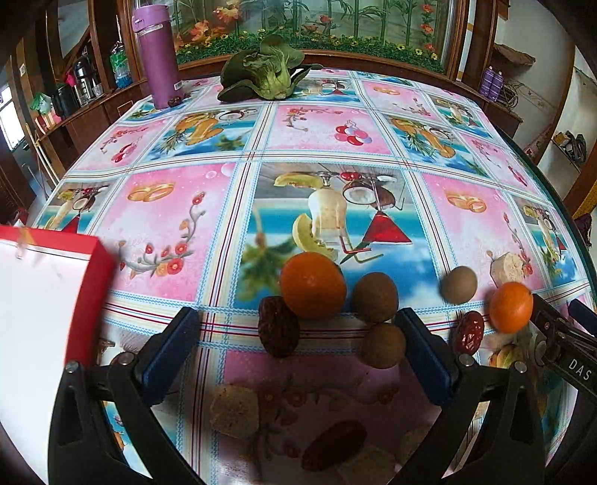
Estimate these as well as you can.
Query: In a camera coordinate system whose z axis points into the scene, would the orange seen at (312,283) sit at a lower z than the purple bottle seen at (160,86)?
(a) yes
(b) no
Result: (a) yes
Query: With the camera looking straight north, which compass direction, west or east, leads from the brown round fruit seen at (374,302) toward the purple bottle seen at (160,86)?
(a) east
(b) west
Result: (b) west
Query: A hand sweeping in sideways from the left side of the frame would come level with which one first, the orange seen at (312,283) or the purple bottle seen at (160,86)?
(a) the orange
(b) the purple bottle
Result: (b) the purple bottle
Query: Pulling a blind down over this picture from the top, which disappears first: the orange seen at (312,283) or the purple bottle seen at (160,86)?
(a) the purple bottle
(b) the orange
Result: (a) the purple bottle
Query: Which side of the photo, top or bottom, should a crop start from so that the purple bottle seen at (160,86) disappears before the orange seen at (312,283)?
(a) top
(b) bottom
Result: (a) top
